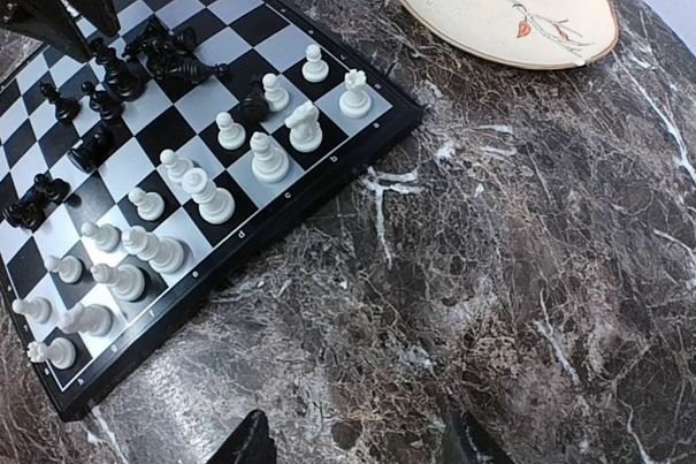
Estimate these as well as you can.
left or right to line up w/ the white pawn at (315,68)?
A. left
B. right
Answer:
A.
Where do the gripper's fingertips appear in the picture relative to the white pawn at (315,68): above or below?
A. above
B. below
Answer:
B.
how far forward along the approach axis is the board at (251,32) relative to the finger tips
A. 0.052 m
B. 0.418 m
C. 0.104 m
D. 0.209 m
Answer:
D.
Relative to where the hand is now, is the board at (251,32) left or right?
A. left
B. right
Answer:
A.
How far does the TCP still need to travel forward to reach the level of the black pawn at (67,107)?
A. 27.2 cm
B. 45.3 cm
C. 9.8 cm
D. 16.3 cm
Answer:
D.
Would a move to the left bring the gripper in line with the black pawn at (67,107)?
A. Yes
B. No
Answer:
A.
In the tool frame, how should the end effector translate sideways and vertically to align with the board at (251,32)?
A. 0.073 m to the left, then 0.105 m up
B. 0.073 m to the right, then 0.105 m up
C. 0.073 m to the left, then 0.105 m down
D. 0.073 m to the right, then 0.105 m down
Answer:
A.
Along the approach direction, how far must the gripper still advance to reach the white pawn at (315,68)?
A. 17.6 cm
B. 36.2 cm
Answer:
A.
